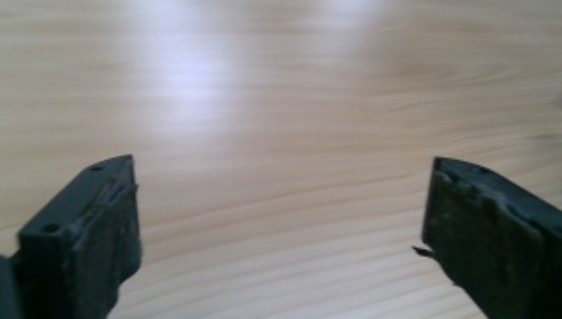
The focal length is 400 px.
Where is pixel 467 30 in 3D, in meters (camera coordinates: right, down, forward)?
(0.159, -0.111, 0.362)

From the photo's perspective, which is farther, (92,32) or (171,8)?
(171,8)

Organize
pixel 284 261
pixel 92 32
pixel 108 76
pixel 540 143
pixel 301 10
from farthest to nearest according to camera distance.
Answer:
pixel 301 10
pixel 540 143
pixel 92 32
pixel 108 76
pixel 284 261

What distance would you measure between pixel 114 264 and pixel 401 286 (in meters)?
0.113

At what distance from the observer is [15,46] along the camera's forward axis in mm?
194

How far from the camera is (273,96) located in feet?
0.726

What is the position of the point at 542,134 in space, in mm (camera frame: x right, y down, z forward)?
(162, -15, 265)

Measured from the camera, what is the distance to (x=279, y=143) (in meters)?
0.194

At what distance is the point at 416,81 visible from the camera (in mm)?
272

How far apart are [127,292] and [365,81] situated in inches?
7.50

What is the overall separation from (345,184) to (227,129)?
2.41 inches

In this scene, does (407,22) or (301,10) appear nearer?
(301,10)

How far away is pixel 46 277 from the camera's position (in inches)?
2.45

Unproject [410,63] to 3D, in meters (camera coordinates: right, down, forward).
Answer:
(0.090, -0.067, 0.290)

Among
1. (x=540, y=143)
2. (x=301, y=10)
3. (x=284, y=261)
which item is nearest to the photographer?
(x=284, y=261)

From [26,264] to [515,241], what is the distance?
0.085m

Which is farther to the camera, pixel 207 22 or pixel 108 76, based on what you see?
pixel 207 22

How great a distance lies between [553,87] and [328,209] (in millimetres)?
248

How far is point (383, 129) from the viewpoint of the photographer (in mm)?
225

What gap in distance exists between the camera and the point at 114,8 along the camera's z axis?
0.801 ft

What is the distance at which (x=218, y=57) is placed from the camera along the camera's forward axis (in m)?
0.234

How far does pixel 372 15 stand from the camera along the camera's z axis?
33.4 centimetres

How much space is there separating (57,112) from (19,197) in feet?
0.161
